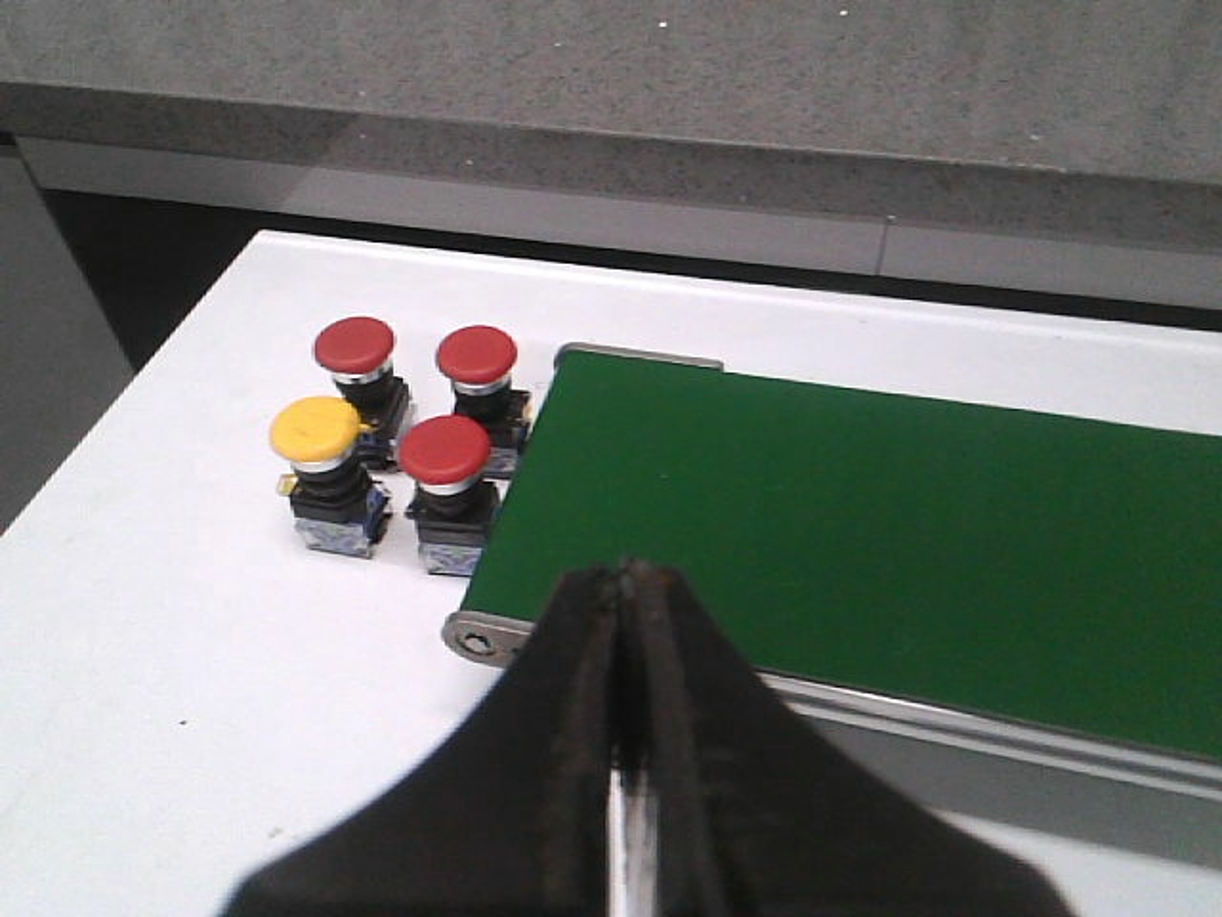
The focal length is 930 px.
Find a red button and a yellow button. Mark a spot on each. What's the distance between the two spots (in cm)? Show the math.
Red button: pixel (354, 344), depth ≈ 44.0 cm
Yellow button: pixel (316, 428), depth ≈ 40.0 cm
Difference in the image plane ≈ 3.9 cm
Depth difference = 44.0 - 40.0 = 4.0 cm
Total distance = sqrt(difference in the image plane^2 + depth difference^2) = sqrt(3.9^2 + 4.0^2) = 5.6 cm
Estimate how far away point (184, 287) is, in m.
0.721
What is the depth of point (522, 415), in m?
0.457
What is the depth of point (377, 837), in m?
0.063
